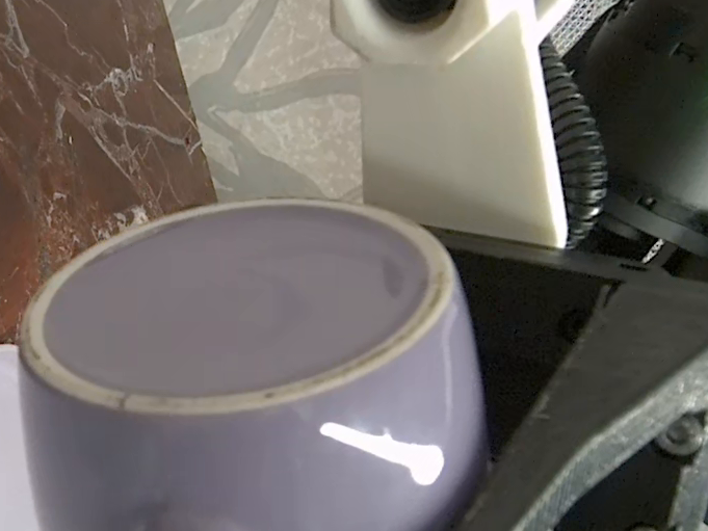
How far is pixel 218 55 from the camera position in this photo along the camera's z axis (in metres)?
0.749

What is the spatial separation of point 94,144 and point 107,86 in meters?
0.065

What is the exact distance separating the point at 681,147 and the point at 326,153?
21.12 inches

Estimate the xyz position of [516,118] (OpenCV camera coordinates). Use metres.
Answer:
(0.031, -0.028, 0.163)

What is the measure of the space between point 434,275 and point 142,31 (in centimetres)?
56.4

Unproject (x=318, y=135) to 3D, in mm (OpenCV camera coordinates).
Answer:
(-43, -123, 739)

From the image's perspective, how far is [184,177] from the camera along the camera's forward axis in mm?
611

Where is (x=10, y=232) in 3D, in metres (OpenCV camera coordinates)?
(-0.186, -0.018, 0.350)

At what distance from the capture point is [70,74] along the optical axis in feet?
1.517

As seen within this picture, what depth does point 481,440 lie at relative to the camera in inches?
4.68

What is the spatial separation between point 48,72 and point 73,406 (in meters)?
0.403

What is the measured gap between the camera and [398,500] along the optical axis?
102 millimetres

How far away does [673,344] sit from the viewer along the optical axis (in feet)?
0.451

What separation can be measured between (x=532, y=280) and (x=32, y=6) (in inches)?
15.91

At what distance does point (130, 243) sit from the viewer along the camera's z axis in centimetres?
12.7

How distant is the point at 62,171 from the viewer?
0.417m

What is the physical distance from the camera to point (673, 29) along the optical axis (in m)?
0.218
